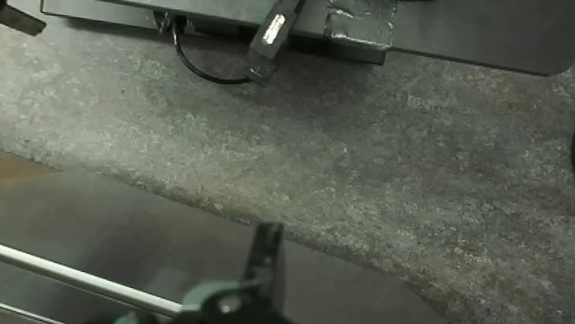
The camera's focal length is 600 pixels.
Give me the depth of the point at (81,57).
That's 46.3 inches.

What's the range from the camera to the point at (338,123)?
I'd estimate 47.1 inches.

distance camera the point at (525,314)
Approximately 47.8 inches.

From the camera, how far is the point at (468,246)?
Roughly 47.5 inches.

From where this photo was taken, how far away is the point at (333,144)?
Roughly 47.1 inches.

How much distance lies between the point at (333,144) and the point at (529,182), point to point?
It's about 16.4 inches.

